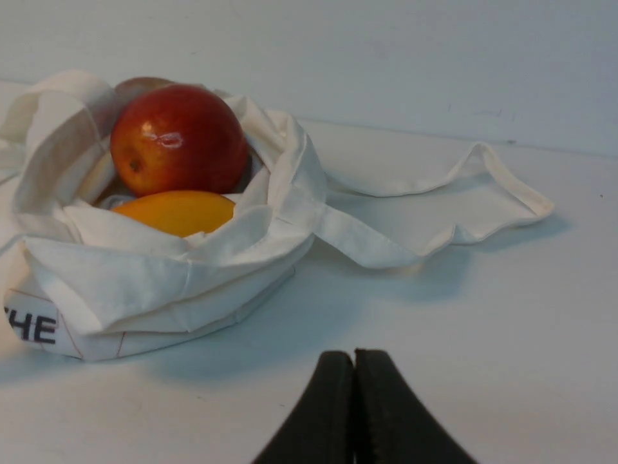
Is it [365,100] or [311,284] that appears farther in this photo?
[365,100]

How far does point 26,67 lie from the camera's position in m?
0.572

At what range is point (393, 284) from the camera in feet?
1.225

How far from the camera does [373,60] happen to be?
541 mm

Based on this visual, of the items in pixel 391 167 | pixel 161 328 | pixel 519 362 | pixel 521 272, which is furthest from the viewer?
pixel 391 167

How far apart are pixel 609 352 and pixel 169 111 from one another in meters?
0.302

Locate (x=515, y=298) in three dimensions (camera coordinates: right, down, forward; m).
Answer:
(0.136, 0.044, 0.381)

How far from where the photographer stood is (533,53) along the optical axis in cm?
52.7

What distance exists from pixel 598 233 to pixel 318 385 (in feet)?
1.416

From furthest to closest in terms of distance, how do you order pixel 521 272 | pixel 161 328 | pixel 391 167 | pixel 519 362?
pixel 391 167, pixel 521 272, pixel 519 362, pixel 161 328

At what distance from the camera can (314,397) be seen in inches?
3.75

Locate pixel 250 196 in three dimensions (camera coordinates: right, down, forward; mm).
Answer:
(-32, -20, 323)

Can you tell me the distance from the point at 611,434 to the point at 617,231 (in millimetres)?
222

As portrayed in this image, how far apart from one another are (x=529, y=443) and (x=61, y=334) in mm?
228

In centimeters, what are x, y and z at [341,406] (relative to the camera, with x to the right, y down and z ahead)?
(0.5, 2.8, 9.2)

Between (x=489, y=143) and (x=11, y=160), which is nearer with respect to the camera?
(x=11, y=160)

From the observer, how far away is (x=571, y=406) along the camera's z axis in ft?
1.027

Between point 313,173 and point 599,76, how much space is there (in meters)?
0.346

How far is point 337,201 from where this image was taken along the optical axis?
0.460m

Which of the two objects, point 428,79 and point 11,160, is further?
point 428,79

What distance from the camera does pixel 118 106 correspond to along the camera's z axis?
0.373 meters

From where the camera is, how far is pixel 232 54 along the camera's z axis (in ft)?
1.799

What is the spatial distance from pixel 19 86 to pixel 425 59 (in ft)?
1.270
